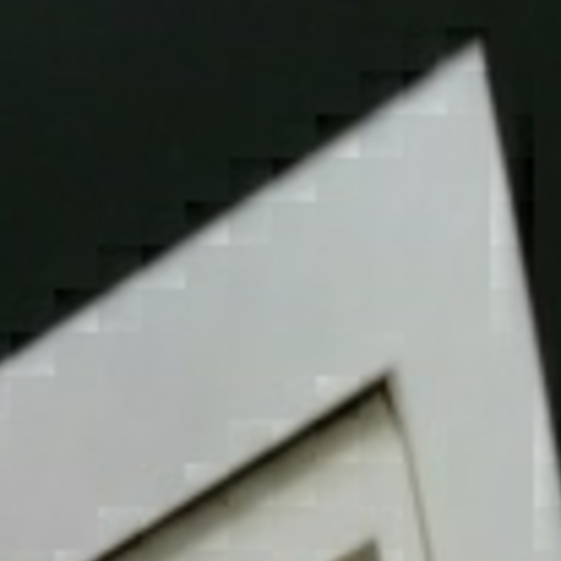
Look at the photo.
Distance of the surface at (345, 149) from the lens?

12.8cm

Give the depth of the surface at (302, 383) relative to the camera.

12.9cm

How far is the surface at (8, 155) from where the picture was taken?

15.5cm

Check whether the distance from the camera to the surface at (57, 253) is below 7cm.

no

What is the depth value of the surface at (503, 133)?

15.5cm

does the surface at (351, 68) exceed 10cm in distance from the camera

yes

